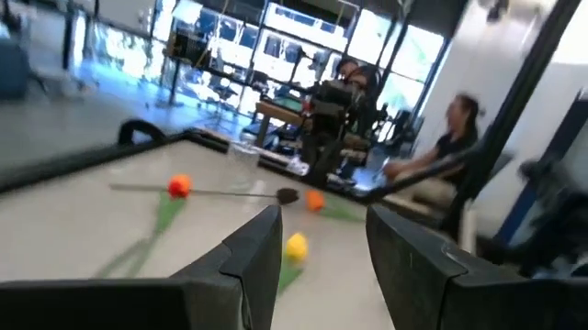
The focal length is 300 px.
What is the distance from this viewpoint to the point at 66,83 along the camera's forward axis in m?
3.539

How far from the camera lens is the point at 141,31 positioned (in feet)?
12.740

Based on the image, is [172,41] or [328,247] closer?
[328,247]

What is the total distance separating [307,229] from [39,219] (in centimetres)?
37.4

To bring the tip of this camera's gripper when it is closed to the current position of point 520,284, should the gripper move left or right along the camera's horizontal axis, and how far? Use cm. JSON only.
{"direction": "right", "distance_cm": 2.1}

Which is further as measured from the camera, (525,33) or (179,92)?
(179,92)

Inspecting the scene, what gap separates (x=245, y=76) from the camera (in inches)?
159.72

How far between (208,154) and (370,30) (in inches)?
134.45

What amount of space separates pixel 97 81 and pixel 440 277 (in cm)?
514.7

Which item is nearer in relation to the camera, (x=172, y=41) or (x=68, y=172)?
(x=68, y=172)

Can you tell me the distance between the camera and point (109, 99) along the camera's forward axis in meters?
3.866

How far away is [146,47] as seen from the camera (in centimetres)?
402.4

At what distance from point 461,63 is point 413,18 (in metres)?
0.755

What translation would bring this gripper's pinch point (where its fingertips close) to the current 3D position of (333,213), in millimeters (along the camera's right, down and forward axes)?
(67, 78, 529)

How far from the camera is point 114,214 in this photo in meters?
0.391

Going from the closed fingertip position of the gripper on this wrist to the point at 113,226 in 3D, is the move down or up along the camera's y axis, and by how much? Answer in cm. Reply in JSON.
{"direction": "down", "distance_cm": 5.5}

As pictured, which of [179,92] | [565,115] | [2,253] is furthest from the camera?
[179,92]

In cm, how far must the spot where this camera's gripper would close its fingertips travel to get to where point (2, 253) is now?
34.3

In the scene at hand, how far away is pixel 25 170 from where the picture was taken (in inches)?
15.65

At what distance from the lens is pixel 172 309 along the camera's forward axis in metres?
0.036

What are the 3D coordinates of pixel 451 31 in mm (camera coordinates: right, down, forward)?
(1779, -1574, 3395)

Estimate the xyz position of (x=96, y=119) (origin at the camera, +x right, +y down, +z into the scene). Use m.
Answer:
(-2.089, -0.505, 3.074)

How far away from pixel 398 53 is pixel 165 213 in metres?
3.731

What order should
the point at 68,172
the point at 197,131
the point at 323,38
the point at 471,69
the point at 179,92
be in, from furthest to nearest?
1. the point at 179,92
2. the point at 323,38
3. the point at 471,69
4. the point at 197,131
5. the point at 68,172

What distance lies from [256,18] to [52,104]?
248.9cm

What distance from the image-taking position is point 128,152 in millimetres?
574

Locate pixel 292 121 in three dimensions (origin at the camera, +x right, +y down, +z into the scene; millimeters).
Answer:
(-32, -330, 2114)
